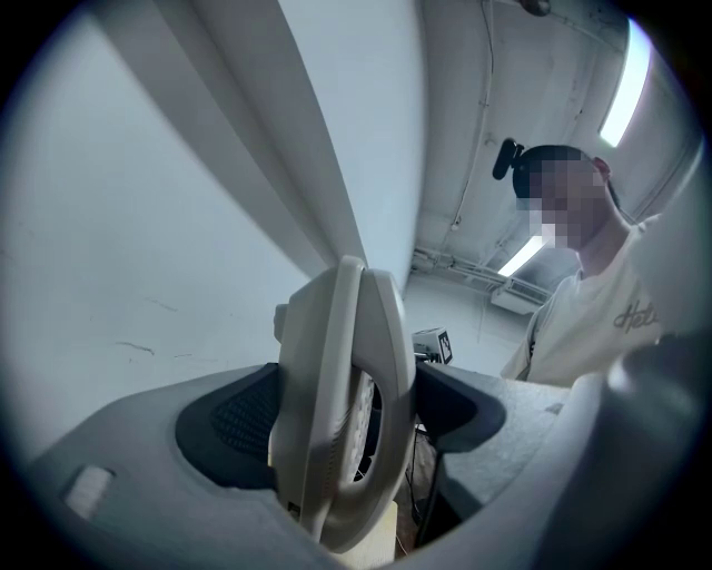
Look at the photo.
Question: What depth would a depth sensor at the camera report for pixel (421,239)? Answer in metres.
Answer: Looking through the camera, pixel (421,239) is about 2.857 meters away.

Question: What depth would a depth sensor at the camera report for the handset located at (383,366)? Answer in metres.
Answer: Looking through the camera, the handset located at (383,366) is about 0.066 meters away.

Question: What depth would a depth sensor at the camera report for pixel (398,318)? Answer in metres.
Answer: Looking through the camera, pixel (398,318) is about 0.069 meters away.

